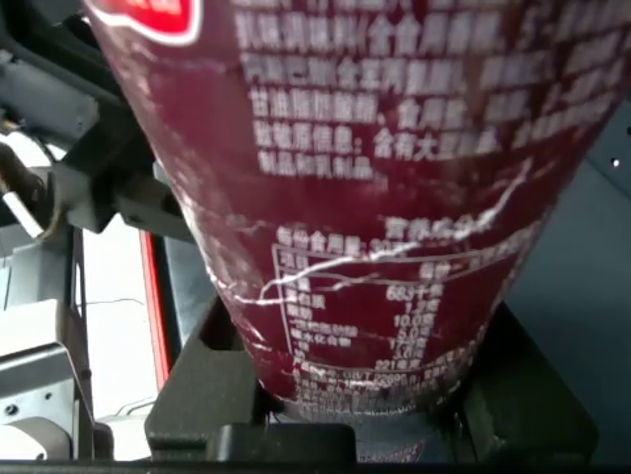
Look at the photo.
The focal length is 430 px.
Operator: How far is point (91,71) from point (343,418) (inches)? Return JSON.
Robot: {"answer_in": 7.0}
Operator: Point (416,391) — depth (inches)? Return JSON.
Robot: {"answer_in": 2.8}
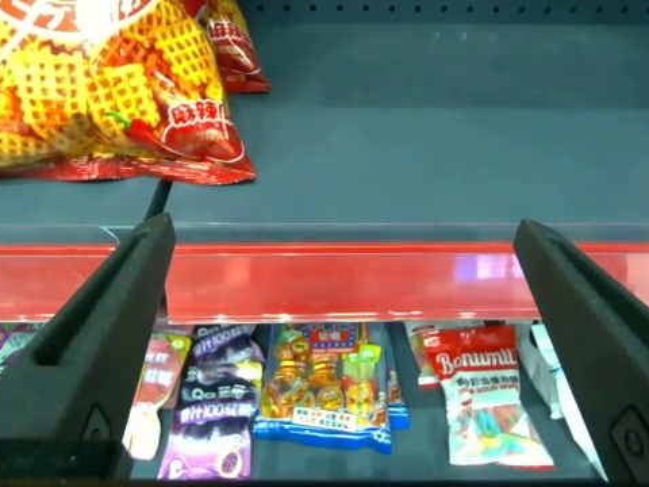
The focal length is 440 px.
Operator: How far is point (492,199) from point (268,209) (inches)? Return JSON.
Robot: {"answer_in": 4.6}
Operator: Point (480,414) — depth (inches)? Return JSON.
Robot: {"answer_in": 20.8}
